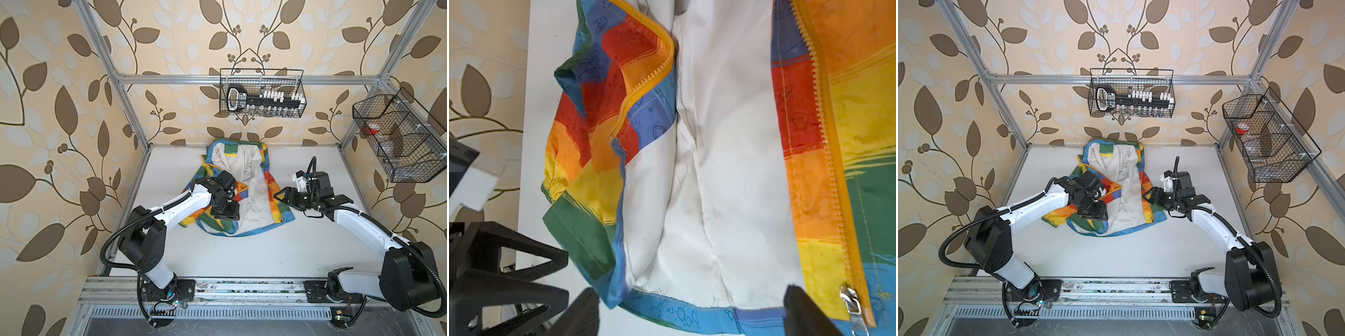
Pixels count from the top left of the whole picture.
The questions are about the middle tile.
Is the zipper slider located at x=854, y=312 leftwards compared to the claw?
No.
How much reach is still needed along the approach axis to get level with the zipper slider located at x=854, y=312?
About 47 millimetres along the axis.
